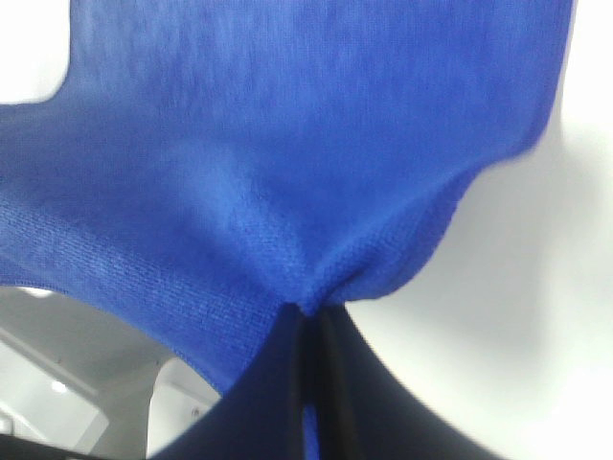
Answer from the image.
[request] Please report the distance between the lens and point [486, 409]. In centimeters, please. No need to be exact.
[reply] 21 cm.
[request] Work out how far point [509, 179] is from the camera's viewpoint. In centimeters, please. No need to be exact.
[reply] 20 cm.
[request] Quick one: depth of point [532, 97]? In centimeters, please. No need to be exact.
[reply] 19 cm.
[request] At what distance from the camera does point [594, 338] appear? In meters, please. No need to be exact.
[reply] 0.19 m.
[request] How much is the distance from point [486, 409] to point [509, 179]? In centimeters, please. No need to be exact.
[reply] 10 cm.
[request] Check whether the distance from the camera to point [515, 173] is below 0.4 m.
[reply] Yes.
